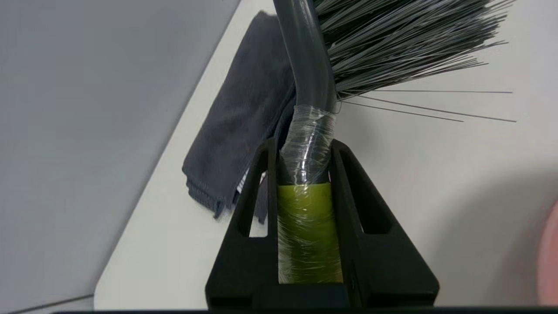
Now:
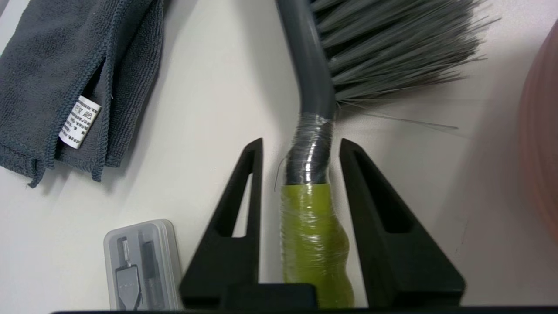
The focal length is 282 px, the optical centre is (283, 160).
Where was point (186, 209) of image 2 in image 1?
hidden
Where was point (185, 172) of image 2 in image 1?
hidden
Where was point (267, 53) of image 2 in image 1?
[383, 138]
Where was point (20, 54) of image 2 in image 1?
[213, 131]
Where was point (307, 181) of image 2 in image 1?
moved
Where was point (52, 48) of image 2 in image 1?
[233, 128]
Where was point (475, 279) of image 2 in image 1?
out of view
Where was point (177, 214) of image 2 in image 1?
hidden
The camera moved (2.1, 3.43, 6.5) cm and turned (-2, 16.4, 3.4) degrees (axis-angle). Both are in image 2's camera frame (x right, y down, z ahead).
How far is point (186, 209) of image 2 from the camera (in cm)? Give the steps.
Match in image 1: hidden, so can't triangulate
Depth by eye ≈ 16.1 cm
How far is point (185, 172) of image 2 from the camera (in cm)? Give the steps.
Match in image 1: hidden, so can't triangulate
Depth by eye ≈ 16.5 cm
